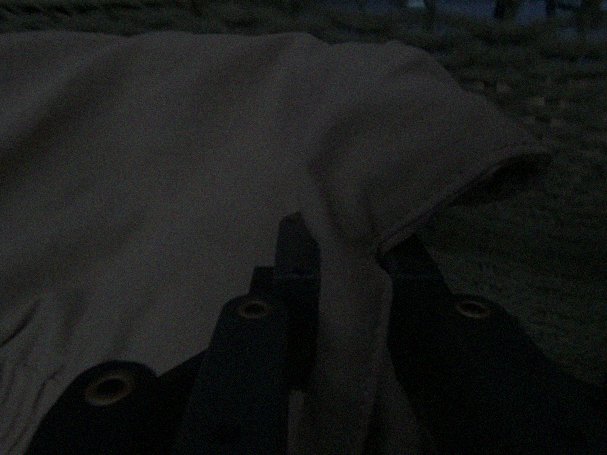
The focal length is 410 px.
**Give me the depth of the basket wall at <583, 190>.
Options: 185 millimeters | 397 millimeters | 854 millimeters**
185 millimeters

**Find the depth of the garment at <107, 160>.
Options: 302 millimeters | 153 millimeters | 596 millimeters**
153 millimeters

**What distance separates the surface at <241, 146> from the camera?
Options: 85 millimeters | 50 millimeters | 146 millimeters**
146 millimeters

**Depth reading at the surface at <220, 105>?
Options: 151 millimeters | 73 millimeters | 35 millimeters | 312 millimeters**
151 millimeters

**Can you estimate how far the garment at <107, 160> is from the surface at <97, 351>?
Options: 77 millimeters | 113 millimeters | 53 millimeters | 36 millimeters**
77 millimeters

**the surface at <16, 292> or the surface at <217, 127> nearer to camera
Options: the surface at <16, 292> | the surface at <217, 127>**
the surface at <16, 292>

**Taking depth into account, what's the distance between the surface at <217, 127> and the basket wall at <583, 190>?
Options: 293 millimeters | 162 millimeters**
162 millimeters

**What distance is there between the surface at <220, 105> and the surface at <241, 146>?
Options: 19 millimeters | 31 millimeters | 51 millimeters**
19 millimeters

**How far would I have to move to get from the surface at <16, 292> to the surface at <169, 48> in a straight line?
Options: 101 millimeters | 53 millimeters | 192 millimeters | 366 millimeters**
101 millimeters

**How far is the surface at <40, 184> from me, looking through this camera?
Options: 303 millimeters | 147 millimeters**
147 millimeters

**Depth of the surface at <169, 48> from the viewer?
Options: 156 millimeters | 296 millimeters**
156 millimeters

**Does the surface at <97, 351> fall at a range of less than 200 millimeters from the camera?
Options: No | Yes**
Yes

